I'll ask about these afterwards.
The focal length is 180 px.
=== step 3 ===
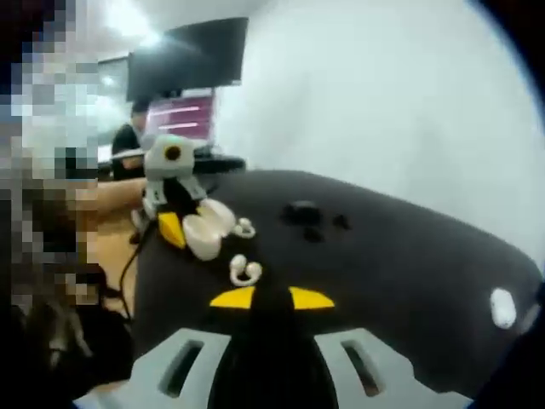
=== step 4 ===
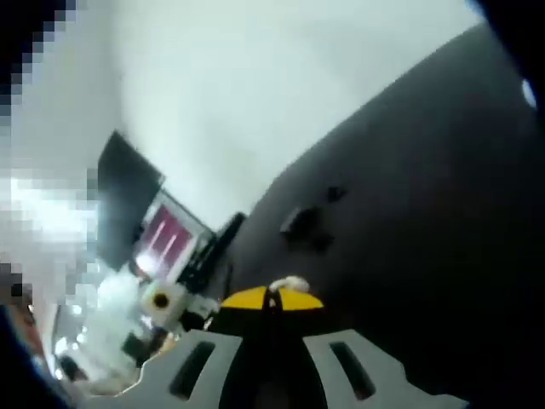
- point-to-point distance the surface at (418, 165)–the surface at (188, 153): 1283 millimeters
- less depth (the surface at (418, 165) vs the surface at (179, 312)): The surface at (418, 165)
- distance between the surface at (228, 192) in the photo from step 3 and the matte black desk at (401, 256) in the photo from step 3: 384 millimeters
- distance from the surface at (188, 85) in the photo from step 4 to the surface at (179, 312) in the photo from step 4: 902 millimeters
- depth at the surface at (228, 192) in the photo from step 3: 430 millimeters
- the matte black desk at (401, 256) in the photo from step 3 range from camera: 186 millimeters
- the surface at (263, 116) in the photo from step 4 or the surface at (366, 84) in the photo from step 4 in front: The surface at (366, 84) in the photo from step 4
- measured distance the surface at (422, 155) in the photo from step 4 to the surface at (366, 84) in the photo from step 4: 414 millimeters
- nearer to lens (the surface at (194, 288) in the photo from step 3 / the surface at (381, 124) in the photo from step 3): The surface at (194, 288) in the photo from step 3
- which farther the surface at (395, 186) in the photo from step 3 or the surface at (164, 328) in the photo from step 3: The surface at (395, 186) in the photo from step 3
